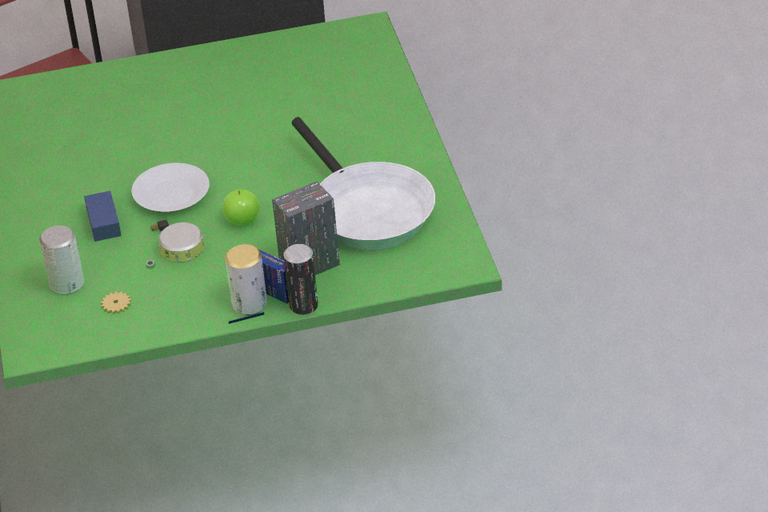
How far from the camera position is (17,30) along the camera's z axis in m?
5.596

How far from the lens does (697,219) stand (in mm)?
4815

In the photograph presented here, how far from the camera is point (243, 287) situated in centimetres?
368.0

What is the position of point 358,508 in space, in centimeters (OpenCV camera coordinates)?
(-5.4, 52.2, 417.3)

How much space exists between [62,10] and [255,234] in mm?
1981

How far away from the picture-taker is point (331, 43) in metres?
4.384

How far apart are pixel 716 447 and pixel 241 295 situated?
3.795 feet

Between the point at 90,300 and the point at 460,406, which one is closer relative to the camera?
the point at 90,300

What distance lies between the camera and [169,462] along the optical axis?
430.2cm

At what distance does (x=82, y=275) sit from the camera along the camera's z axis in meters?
3.810

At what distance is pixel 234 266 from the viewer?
3653 mm

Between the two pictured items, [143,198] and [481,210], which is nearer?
[143,198]

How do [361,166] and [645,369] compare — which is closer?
[361,166]

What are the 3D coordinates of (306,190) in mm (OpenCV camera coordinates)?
(-144, -121, 3738)

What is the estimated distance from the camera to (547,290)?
15.262 ft

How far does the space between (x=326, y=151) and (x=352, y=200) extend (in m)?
0.118

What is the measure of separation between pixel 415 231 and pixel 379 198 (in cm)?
14.4
